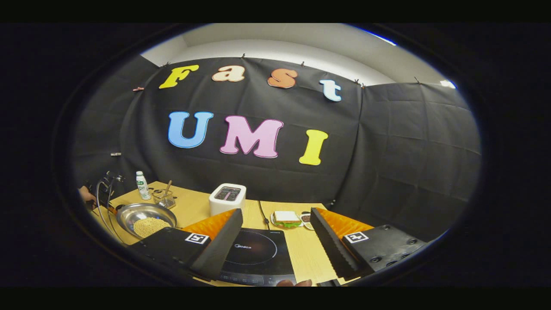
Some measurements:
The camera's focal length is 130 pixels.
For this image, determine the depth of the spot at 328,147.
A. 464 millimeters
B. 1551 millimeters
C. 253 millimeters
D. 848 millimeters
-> D
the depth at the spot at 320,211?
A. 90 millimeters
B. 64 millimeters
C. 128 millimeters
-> C
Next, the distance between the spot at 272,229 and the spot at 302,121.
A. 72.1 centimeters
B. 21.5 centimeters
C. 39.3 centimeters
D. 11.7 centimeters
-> A
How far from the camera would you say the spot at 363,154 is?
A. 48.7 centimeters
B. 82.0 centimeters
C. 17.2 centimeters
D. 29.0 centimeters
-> B
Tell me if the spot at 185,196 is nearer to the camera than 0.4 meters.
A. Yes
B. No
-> B
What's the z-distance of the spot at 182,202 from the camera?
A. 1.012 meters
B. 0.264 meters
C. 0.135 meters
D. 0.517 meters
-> D
